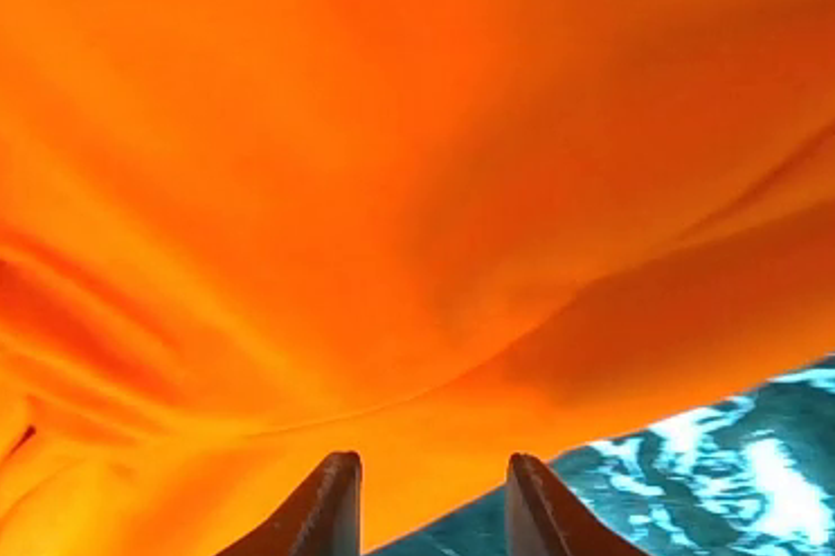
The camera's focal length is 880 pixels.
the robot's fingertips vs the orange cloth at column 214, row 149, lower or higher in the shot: Lower.
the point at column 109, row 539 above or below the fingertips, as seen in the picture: Below.
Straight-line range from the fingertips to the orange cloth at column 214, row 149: 7.0 cm.
